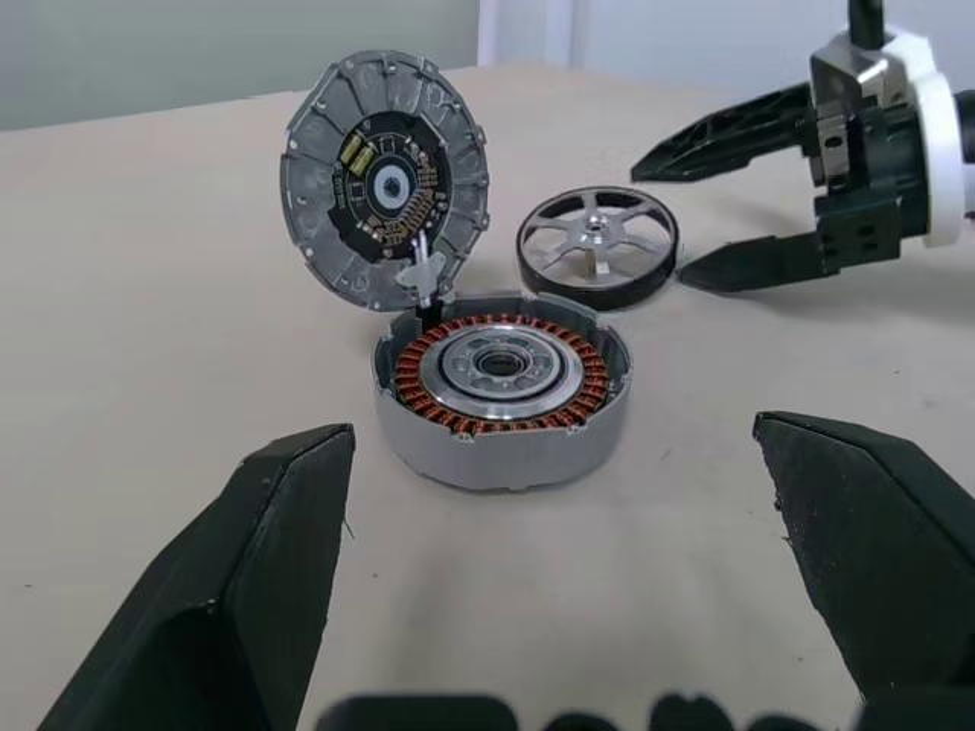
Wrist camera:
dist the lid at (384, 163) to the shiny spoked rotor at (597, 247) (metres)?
0.118
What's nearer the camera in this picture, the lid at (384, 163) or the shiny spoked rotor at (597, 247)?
lid
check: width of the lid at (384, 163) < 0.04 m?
no
